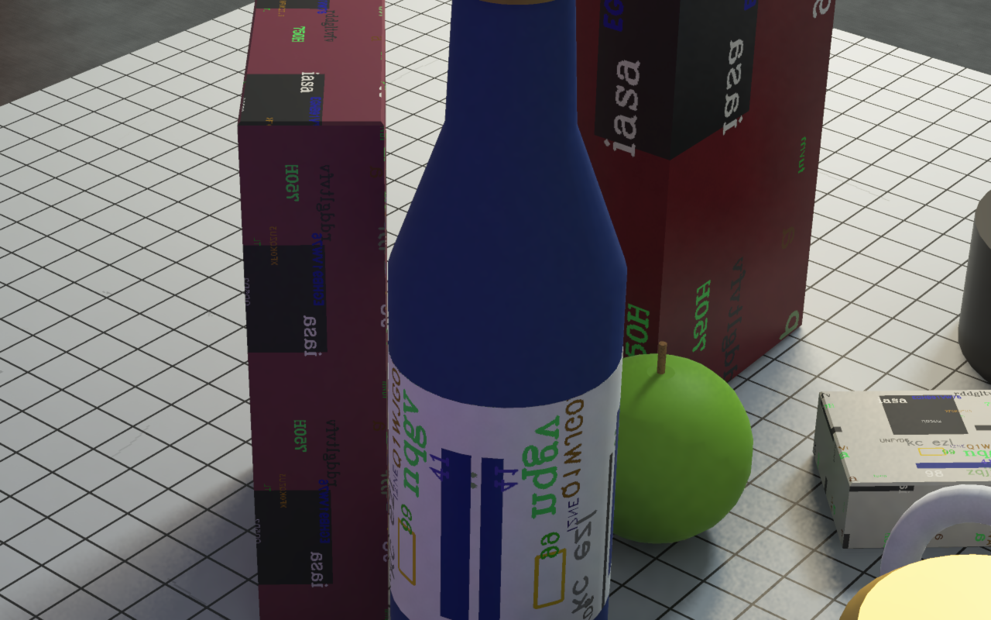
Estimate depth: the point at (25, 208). Looks like 861 millimetres.
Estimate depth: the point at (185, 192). Looks like 876 millimetres.
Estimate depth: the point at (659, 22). Looks like 653 millimetres.
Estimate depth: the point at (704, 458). Looks like 647 millimetres.
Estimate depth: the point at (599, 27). Looks like 668 millimetres.
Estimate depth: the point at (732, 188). Looks like 712 millimetres.
